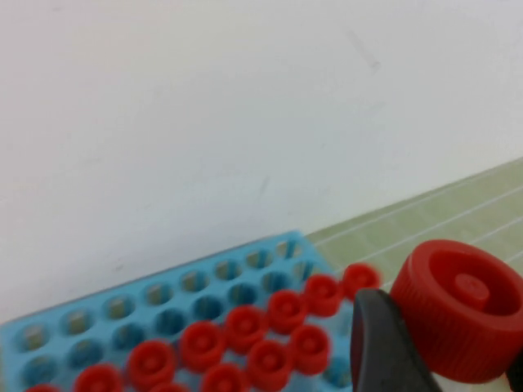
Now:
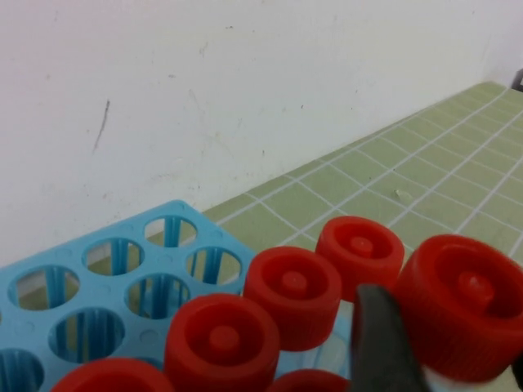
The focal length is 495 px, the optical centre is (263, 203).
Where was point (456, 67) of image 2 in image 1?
out of view
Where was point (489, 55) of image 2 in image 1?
out of view
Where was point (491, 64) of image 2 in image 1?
out of view
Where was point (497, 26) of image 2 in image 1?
out of view
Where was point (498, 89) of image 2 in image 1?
out of view
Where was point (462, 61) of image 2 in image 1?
out of view
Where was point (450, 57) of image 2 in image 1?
out of view
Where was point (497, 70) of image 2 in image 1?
out of view
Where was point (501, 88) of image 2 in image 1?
out of view
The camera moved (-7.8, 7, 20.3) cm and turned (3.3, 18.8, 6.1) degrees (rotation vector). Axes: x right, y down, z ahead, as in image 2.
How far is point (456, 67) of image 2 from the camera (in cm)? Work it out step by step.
Match in image 1: out of view, so can't triangulate
Estimated depth ≈ 56.4 cm
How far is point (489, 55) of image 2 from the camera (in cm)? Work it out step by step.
Match in image 1: out of view, so can't triangulate
Estimated depth ≈ 62.8 cm
